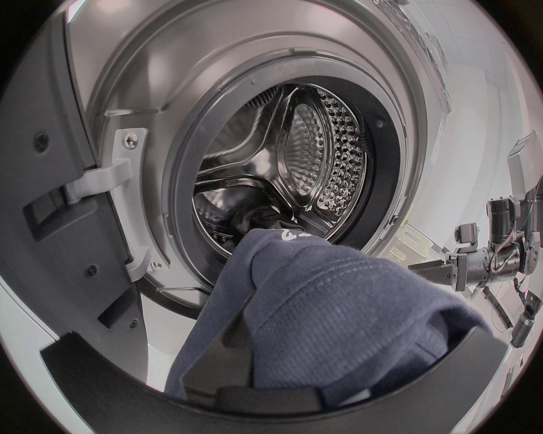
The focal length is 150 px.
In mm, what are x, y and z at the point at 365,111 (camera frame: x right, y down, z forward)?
(117, -129, 136)

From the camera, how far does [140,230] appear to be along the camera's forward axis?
0.093 m

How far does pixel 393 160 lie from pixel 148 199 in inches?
11.18

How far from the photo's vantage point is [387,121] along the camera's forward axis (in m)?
0.123

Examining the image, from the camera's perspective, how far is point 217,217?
1.421ft

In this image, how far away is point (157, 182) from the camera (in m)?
0.084

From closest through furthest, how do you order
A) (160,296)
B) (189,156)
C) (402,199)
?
1. (189,156)
2. (160,296)
3. (402,199)

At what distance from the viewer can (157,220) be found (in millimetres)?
97

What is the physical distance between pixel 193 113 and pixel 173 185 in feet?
0.158

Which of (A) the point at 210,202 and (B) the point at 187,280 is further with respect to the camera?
(A) the point at 210,202

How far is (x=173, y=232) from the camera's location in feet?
0.344

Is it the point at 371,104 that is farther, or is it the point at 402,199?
the point at 402,199

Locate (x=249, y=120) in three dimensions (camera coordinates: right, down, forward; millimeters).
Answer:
(-52, -236, 320)

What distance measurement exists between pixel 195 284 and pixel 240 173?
0.984ft

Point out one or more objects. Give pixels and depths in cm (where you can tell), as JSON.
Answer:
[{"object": "navy cloth", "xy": [340, 316]}, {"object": "drum", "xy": [305, 147], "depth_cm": 40.6}]

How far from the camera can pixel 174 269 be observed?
0.128 m

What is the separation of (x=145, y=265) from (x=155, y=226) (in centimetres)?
3.9

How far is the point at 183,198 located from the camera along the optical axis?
0.095 m
